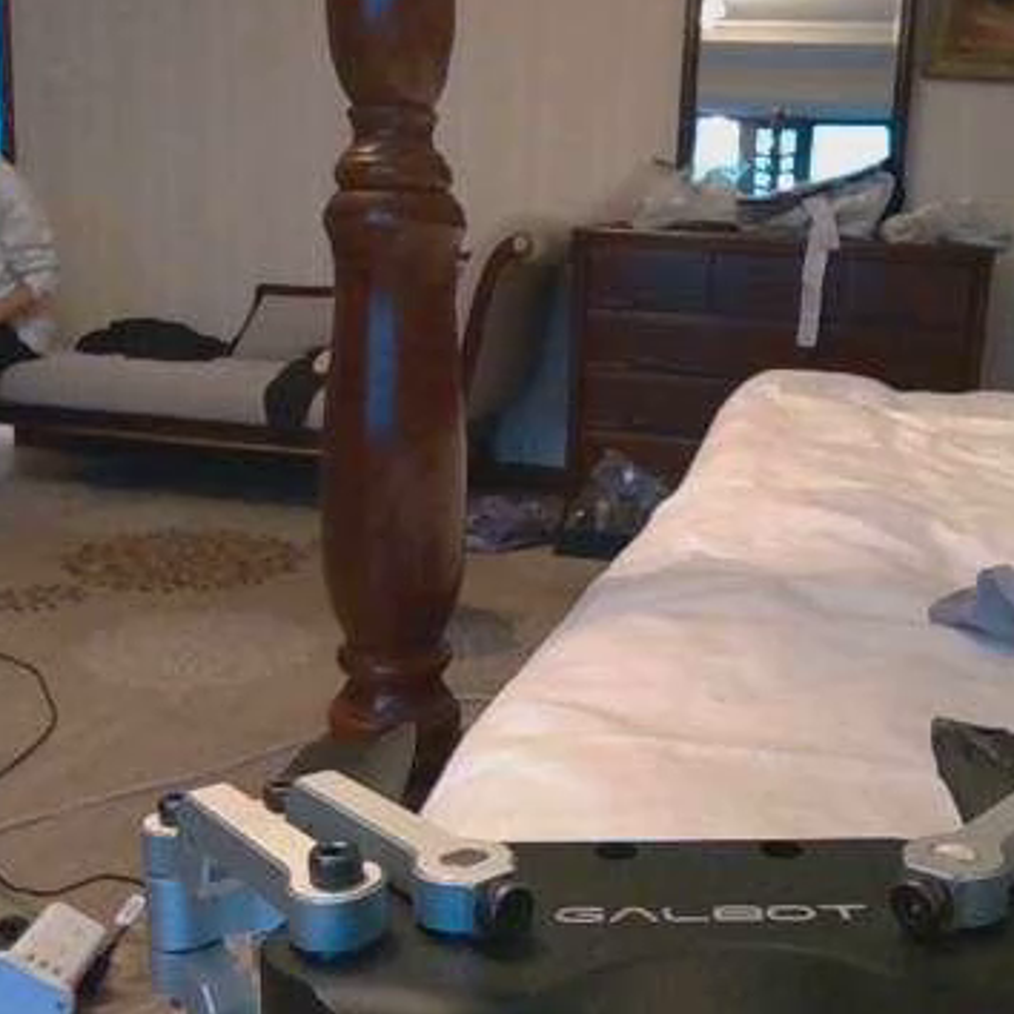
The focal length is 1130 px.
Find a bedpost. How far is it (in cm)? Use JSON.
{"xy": [396, 219], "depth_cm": 69.9}
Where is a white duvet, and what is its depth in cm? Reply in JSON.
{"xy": [746, 683], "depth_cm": 46.9}
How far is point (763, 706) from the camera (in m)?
0.44
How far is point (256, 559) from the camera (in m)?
2.87
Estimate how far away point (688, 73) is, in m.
3.50
